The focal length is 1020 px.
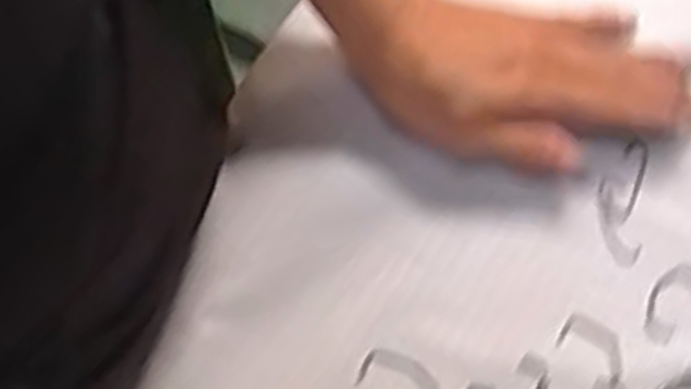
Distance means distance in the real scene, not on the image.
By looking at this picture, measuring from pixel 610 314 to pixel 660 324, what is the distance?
0.075 ft

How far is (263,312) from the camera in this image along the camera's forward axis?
447 mm

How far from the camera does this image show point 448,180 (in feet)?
1.533

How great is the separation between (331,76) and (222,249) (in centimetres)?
9.5

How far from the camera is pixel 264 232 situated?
45.5 cm

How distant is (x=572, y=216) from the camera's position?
46.3 cm

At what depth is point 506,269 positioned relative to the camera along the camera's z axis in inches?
17.78

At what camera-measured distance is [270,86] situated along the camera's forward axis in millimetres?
484

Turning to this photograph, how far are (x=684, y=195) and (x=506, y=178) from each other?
0.083 m

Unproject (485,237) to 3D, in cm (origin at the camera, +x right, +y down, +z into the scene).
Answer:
(6.3, 1.9, 45.6)

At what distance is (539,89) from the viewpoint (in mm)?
452

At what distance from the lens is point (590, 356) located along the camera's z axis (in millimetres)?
437

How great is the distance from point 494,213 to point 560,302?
5.1 cm

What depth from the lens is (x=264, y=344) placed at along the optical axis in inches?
17.45

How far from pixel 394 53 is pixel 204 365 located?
0.511ft

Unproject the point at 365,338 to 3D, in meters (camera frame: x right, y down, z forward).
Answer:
(0.009, 0.063, 0.444)

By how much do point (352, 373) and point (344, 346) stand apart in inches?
0.48

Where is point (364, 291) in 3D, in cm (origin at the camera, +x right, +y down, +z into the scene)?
(0.8, 4.3, 45.0)
